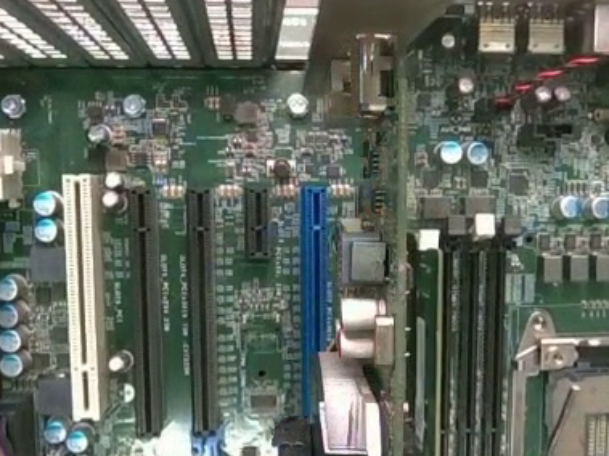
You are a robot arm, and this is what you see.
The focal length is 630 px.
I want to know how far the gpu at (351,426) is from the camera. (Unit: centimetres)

11.9 cm

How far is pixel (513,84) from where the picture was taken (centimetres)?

23.7 cm

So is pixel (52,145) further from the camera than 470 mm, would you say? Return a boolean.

false

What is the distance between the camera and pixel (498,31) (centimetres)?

22.0 cm

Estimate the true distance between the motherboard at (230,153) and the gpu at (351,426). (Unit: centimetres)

13.4 cm

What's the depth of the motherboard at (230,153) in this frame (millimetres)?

231 mm

